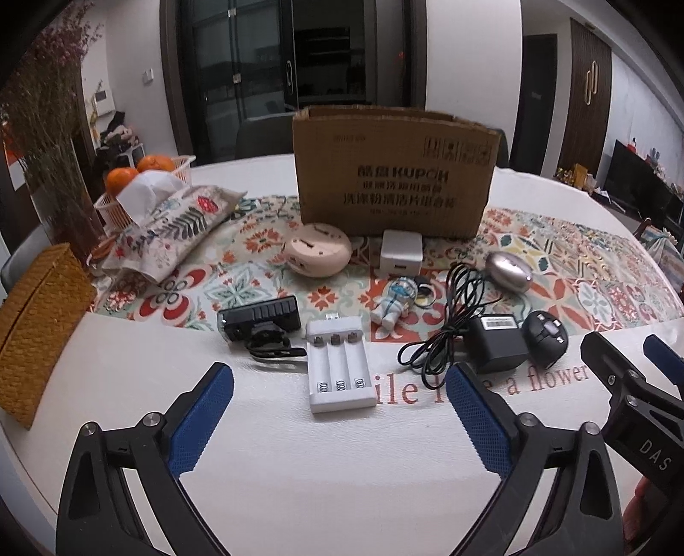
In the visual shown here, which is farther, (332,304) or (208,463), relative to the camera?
(332,304)

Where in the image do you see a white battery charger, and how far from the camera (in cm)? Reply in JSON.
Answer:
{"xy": [340, 364], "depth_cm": 19.0}

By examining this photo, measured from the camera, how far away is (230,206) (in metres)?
0.37

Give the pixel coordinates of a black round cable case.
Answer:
(545,336)

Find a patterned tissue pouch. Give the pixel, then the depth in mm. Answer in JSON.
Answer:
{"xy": [171, 226], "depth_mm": 275}

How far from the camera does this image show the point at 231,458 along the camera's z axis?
144 mm

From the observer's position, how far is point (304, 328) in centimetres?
22.4

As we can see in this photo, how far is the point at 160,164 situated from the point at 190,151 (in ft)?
4.61

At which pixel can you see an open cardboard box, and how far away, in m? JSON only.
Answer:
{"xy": [395, 171], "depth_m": 0.254}

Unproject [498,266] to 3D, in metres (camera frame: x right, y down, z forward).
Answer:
(0.170, -0.026, 0.243)

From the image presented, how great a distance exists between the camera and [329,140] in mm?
231

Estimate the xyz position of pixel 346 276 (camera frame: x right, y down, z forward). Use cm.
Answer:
(0.8, -1.4, 27.0)

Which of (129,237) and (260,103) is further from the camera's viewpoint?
(260,103)

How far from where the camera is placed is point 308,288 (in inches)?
10.21

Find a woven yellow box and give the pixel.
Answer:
(38, 325)

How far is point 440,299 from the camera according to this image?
0.24 meters

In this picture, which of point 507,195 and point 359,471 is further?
point 507,195

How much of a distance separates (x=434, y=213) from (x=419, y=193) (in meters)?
0.03

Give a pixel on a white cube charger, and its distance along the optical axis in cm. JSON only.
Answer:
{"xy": [401, 254], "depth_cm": 25.9}

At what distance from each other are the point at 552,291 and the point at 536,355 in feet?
0.42

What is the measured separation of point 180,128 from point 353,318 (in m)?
1.80

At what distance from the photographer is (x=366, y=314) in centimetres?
23.4

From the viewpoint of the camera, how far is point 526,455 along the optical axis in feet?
0.16
